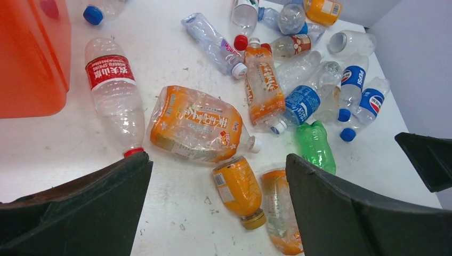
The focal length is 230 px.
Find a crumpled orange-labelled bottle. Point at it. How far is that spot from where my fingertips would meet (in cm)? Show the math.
Where the fingertips would meet: pixel (216, 157), depth ~ 14.9 cm
Crumpled orange-labelled bottle: pixel (194, 125), depth ~ 37.5 cm
Forward = object depth - fingertip depth = 37.5 - 14.9 = 22.6 cm
Right of the fingertips ~ -4.3 cm
Down from the fingertips ~ -2.5 cm
Straight-line distance = sqrt(forward**2 + right**2 + down**2) = sqrt(22.6**2 + (-4.3)**2 + (-2.5)**2) = 23.1 cm
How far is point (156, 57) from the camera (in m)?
0.475
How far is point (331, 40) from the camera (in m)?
0.667
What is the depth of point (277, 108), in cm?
43.3
